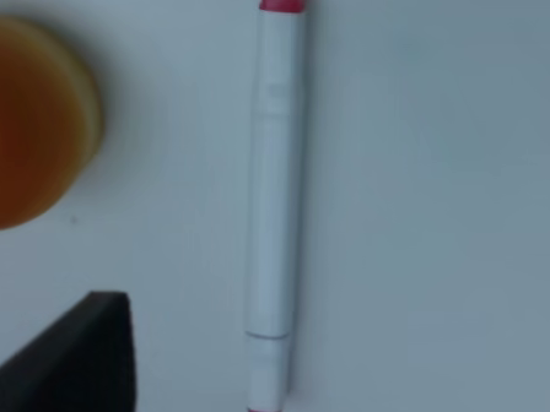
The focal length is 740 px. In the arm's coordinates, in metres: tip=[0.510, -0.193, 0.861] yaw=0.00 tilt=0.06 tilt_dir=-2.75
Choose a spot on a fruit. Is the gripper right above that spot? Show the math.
Fruit: pixel (5, 119)
Where the gripper would land: (360, 77)
Error right in the picture ≈ -0.096 m
Error up in the picture ≈ 0.001 m
Picture right, in the arm's axes = (cos(yaw), sin(yaw)) = (cos(0.00), sin(0.00)) = (1.000, 0.000)
Picture up, in the arm's axes = (-sin(yaw), cos(yaw)) = (0.000, 1.000)
Move = error right × picture right + error up × picture up = -0.096 × (1.000, 0.000) + 0.001 × (0.000, 1.000) = (-0.096, 0.001) m
Target = tip + move = (0.510, -0.193) + (-0.096, 0.001) = (0.414, -0.192) m
Distance to move = √((-0.096)² + 0.001²) = 0.096 m
Lined up (within 0.02 m)? 0.096 ≥ 0.02, so no
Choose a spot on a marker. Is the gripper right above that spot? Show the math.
Marker: pixel (274, 210)
Where the gripper would land: (360, 77)
Error right in the picture ≈ -0.027 m
Error up in the picture ≈ -0.041 m
Picture right, in the arm's axes = (cos(yaw), sin(yaw)) = (cos(0.00), sin(0.00)) = (1.000, 0.000)
Picture up, in the arm's axes = (-sin(yaw), cos(yaw)) = (0.000, 1.000)
Move = error right × picture right + error up × picture up = -0.027 × (1.000, 0.000) + (-0.041) × (0.000, 1.000) = (-0.027, -0.041) m
Target = tip + move = (0.510, -0.193) + (-0.027, -0.041) = (0.483, -0.234) m
Distance to move = √((-0.027)² + (-0.041)²) = 0.049 m
Lined up (within 0.02 m)? 0.049 ≥ 0.02, so no
